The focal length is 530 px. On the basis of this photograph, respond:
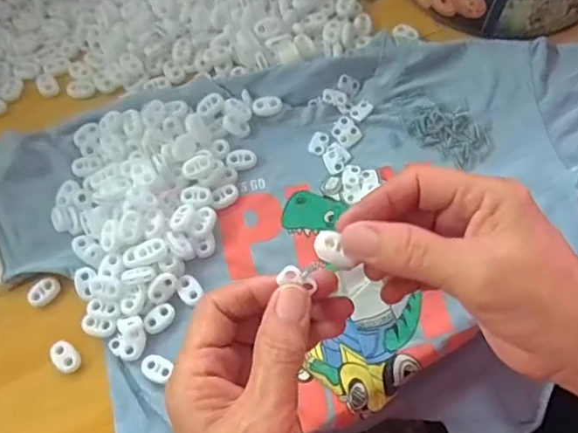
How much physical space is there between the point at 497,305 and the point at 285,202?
192 mm

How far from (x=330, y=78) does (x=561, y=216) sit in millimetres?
194

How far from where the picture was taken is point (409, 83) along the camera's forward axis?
0.417 metres

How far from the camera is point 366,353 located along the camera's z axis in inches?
13.49

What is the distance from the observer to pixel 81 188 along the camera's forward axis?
387 millimetres

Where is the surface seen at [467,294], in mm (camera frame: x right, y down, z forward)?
(76, 33, 226)

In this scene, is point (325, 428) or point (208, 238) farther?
point (208, 238)

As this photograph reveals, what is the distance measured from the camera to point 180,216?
36.9 centimetres

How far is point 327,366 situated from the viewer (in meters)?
0.340

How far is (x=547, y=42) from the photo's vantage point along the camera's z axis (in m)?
0.419

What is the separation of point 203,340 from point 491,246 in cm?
13.5

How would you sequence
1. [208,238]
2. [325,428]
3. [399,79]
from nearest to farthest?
[325,428], [208,238], [399,79]

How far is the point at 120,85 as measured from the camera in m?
0.427

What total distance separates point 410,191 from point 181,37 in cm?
26.5

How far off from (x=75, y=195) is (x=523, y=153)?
32.8cm

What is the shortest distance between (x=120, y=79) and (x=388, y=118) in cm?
21.4

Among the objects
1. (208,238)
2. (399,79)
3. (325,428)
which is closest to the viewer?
(325,428)

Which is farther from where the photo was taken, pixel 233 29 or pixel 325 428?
pixel 233 29

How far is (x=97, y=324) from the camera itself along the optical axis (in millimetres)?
350

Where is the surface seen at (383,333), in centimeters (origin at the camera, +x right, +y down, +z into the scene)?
(6.2, 7.7, 34.7)

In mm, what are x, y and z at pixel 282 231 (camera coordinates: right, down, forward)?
(-5, 11, 376)

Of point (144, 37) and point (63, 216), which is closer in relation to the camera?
point (63, 216)

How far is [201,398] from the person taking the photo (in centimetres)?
23.1
